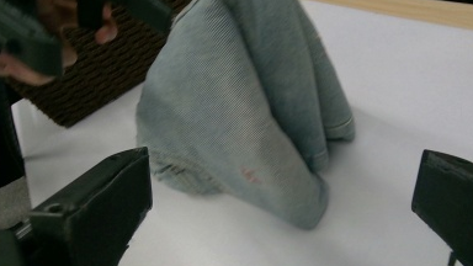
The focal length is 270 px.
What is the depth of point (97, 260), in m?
0.062
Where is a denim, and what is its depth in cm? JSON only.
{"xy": [253, 99], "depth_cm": 15.5}
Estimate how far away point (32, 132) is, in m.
0.418
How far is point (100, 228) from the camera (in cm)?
6.3
